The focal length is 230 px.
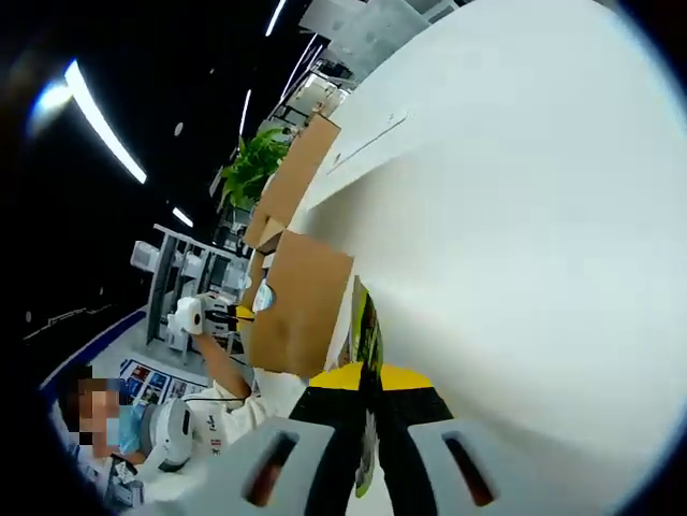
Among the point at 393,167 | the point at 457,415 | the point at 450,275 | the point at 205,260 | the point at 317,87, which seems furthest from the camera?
the point at 317,87

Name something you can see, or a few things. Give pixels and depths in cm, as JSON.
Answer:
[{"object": "box", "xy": [301, 312], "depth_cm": 21.8}, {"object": "potted plant", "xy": [257, 167], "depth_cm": 74.1}]

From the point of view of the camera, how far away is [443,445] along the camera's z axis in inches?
1.81

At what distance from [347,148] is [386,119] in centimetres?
15.4

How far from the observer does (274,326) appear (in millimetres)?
202

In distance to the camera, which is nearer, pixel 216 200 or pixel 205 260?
pixel 205 260

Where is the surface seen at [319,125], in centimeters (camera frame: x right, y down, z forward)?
(-5.1, -16.4, 23.2)

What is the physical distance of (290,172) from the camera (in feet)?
0.705

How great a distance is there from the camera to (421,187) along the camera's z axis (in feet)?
0.686

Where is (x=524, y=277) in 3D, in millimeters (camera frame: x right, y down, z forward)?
(91, 9, 103)

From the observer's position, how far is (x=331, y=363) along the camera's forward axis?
0.224 metres

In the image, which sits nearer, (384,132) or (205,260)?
(384,132)

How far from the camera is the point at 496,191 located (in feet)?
0.441

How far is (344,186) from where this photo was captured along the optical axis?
397 millimetres

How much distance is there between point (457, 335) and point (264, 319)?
0.168 m

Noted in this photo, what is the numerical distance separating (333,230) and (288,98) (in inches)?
231.78

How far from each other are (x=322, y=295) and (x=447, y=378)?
0.150 metres

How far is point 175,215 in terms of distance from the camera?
307.7cm
